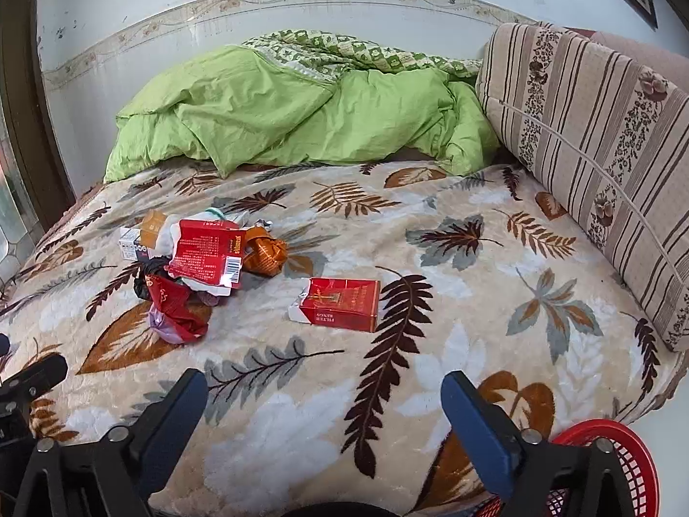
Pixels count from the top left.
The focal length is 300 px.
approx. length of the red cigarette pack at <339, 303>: 7.9 centimetres.
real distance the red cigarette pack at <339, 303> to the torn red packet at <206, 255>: 16.1 centimetres.
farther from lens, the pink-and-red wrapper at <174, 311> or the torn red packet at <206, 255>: The torn red packet.
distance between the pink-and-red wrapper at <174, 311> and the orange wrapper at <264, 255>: 12.4 centimetres.
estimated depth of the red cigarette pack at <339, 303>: 29.3 centimetres.
